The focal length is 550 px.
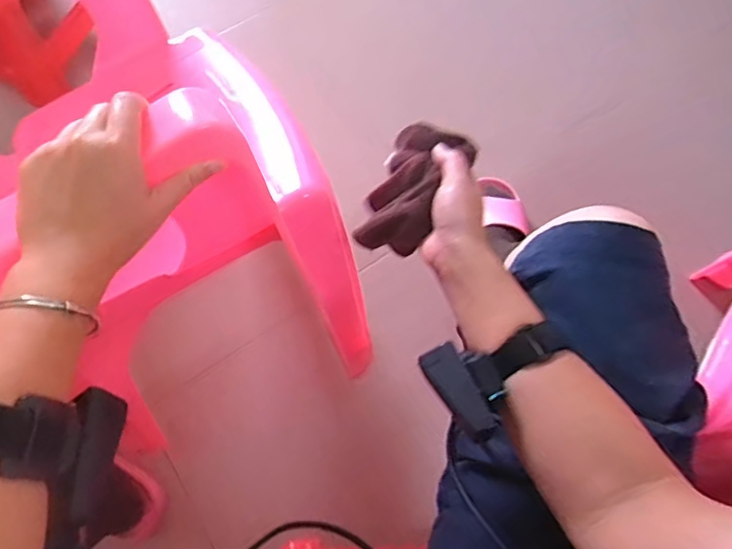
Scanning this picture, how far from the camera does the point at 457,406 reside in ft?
1.372

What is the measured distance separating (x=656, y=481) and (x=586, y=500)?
0.043m

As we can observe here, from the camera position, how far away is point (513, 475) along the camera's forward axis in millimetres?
453

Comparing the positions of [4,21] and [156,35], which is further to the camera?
[4,21]

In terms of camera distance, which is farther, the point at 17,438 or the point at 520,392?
the point at 520,392

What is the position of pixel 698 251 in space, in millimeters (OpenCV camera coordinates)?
(511, -41, 931)

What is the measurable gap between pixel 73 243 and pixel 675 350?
16.34 inches

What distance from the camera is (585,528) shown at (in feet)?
1.254

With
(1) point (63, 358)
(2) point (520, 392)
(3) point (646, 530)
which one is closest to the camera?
(1) point (63, 358)

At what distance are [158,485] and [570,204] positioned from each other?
811mm

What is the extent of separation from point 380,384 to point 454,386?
0.418 meters

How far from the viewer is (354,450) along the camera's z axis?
817 millimetres

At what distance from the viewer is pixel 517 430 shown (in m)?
0.416

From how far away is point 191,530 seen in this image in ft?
2.620

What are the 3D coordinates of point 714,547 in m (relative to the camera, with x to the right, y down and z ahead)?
(0.172, 0.136, 0.316)

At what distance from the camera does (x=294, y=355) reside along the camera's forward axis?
890 millimetres

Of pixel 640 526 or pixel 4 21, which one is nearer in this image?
pixel 640 526

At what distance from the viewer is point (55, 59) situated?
95.0 centimetres

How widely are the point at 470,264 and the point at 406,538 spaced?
43.6cm

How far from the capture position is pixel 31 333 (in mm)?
254

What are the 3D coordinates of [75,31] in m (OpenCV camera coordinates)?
(-0.557, -0.467, 0.948)

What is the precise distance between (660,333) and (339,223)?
30.2 centimetres

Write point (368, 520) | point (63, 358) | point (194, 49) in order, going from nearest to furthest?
point (63, 358) < point (194, 49) < point (368, 520)
